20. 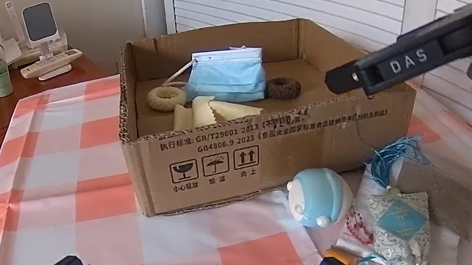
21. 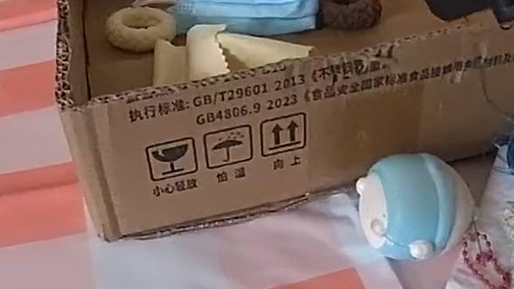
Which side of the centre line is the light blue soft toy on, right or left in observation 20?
Right.
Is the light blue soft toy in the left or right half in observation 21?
Right.
